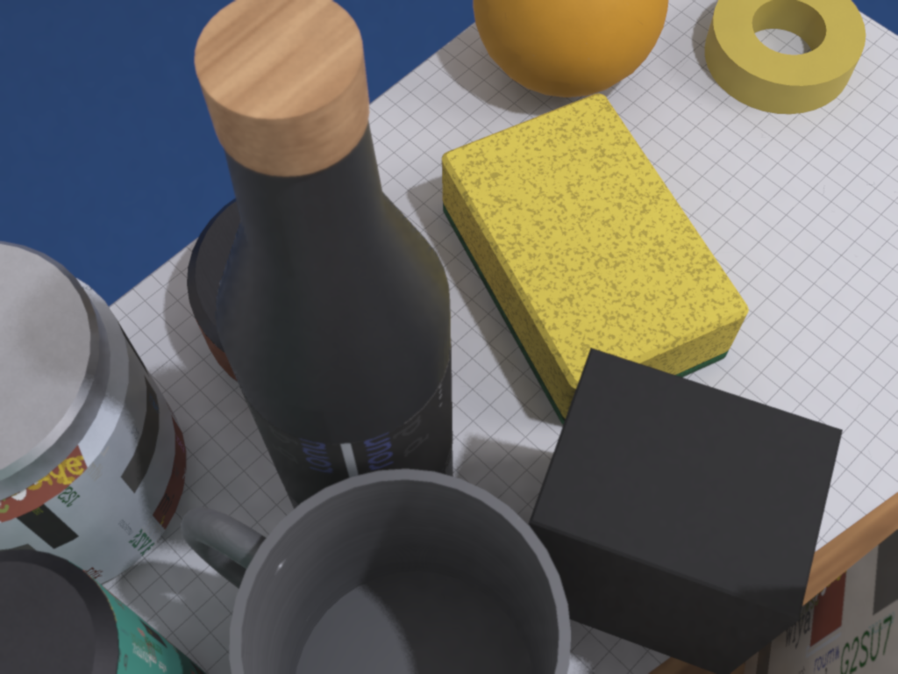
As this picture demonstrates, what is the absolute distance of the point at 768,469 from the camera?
0.305 metres

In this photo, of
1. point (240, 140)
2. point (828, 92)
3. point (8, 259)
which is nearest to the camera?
point (240, 140)

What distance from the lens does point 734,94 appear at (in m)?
0.477

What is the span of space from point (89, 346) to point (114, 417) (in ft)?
0.079

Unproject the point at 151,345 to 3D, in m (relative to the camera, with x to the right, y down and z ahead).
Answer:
(-0.117, 0.003, 0.426)

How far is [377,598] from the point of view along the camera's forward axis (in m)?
0.376

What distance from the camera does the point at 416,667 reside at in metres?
0.366

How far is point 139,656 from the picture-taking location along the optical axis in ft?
0.865

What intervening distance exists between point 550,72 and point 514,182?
0.057m

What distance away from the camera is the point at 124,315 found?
0.432 m

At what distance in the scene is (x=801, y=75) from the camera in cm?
46.0

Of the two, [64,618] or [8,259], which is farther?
[8,259]

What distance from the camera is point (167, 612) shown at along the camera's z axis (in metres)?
0.379

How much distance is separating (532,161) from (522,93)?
0.075 m

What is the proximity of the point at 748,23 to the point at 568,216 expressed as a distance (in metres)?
0.142

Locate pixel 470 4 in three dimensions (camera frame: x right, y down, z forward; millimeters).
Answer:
(29, -450, 1472)

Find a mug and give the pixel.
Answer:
(389,583)

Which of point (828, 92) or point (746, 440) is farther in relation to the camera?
point (828, 92)
